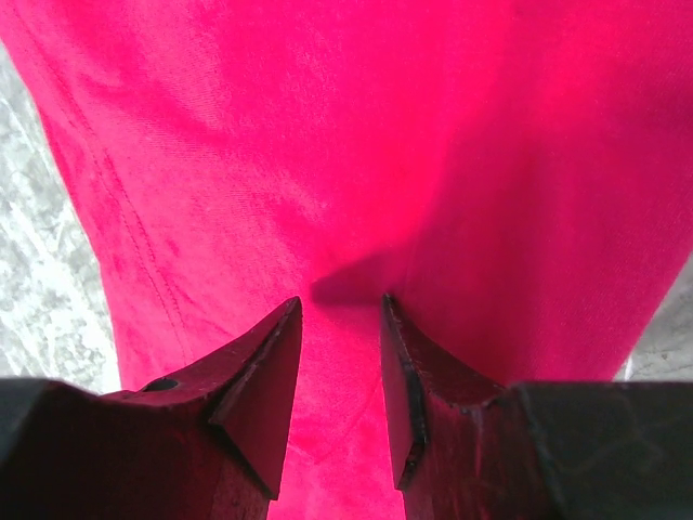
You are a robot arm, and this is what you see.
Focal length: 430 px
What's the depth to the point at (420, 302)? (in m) Around 0.137 metres
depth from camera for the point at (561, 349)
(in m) Around 0.122 metres
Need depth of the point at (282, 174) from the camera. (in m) Around 0.138 metres
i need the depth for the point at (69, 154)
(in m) Around 0.173 metres
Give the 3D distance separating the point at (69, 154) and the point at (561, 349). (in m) Around 0.196 metres
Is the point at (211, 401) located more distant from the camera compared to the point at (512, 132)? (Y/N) N
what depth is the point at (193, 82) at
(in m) Around 0.139 metres
